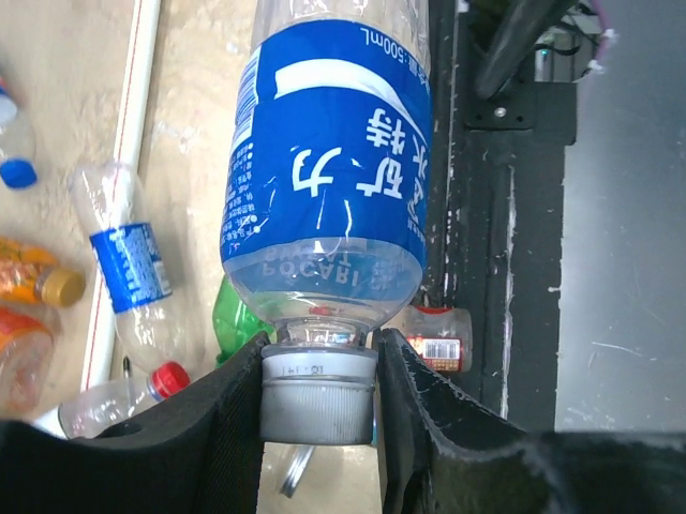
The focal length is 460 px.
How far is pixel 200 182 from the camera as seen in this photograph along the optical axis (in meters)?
0.500

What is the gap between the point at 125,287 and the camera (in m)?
0.426

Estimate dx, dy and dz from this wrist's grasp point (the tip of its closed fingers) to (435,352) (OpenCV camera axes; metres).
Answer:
(0.084, 0.058, 0.252)

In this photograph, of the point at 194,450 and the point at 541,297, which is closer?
the point at 194,450

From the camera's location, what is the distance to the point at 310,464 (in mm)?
455

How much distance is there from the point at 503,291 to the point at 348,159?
0.368 m

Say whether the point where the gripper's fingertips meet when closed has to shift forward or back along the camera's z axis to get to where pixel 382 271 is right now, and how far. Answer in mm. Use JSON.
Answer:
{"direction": "back", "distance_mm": 25}

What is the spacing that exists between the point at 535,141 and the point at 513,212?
0.246 feet

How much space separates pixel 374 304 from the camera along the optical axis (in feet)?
0.415

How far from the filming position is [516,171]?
0.457 m

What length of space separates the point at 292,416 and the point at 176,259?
0.414m

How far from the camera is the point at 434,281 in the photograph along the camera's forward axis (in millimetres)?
461

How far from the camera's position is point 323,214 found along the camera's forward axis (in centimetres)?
11.6

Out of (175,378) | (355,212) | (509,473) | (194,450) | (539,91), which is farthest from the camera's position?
(539,91)

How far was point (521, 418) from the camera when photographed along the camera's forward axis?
43.2 centimetres

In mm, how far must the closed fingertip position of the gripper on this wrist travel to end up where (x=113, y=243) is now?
346

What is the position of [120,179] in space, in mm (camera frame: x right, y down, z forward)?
(-211, -74, 442)

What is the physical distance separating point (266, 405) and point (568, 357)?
1.315 feet

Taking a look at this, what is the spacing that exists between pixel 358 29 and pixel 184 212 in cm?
40.6

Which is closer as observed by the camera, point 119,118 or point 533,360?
point 533,360

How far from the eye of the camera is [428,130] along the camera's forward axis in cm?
14.5

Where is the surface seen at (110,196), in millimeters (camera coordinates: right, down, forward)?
(-217, -57, 435)

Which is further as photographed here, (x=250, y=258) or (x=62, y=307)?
(x=62, y=307)

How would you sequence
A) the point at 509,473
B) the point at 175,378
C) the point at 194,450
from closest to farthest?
the point at 509,473 → the point at 194,450 → the point at 175,378

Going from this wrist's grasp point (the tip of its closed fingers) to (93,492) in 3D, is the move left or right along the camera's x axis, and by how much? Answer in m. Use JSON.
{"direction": "left", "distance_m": 0.020}

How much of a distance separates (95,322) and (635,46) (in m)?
0.615

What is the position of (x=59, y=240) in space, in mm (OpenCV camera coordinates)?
(-310, -18, 510)
